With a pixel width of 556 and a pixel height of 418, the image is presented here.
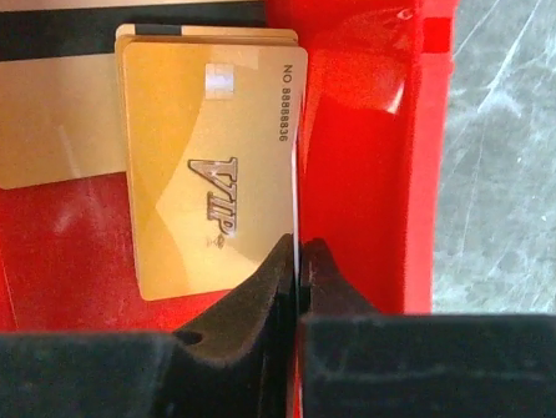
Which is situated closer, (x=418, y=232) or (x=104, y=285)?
(x=418, y=232)

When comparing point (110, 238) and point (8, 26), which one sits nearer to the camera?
point (8, 26)

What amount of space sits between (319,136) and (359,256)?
1.62 inches

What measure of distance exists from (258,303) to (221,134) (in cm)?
7.5

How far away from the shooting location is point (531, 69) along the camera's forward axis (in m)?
0.20

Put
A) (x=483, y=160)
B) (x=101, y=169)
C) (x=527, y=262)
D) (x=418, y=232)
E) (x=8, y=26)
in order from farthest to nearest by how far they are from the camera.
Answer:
(x=527, y=262) > (x=483, y=160) > (x=101, y=169) > (x=8, y=26) > (x=418, y=232)

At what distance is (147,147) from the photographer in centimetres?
15.2

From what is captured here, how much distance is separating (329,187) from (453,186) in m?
0.08

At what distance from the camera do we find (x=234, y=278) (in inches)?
6.86

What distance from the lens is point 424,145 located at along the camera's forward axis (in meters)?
0.11

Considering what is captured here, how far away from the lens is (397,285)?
11.9 centimetres

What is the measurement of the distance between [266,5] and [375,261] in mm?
90

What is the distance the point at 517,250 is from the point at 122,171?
0.597 ft

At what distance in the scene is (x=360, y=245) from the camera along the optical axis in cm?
13.3

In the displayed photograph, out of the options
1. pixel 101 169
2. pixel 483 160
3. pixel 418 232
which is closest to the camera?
pixel 418 232

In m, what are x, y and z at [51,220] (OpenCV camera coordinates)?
(-0.072, 0.003, 0.162)

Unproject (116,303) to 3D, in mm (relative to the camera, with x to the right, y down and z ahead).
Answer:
(-56, 33, 178)

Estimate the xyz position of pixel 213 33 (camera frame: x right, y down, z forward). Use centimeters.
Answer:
(-1.9, -5.3, 14.7)

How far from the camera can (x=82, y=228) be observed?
6.54 inches

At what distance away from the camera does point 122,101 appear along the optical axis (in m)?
0.15

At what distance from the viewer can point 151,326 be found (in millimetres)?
184

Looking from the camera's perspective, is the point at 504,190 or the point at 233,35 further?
the point at 504,190
